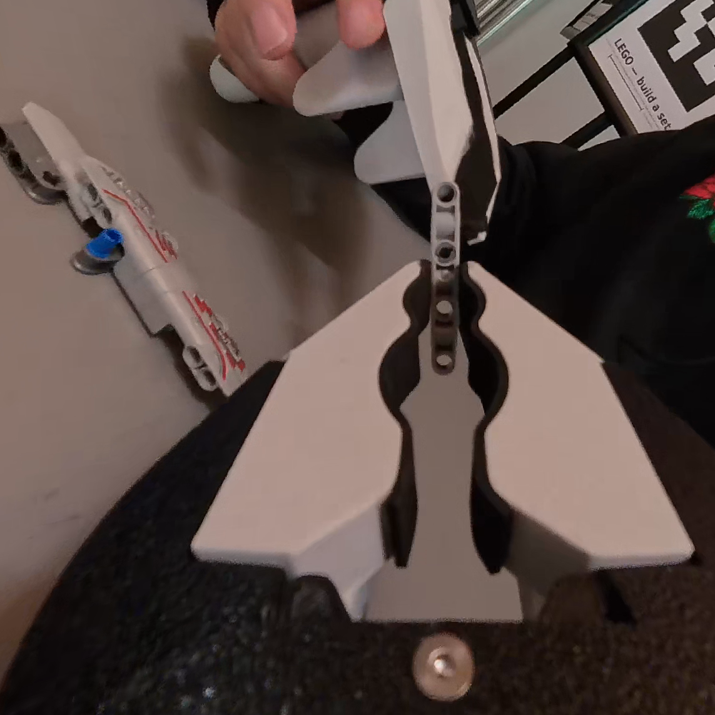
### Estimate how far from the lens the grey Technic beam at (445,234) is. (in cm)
roughly 13.6 centimetres

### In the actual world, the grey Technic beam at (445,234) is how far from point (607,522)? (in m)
roughly 0.091 metres

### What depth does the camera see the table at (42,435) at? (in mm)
roughly 137 millimetres

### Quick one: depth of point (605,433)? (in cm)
roughly 7.6 centimetres

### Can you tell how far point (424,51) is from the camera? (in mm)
roughly 141 millimetres

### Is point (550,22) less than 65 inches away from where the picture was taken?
no

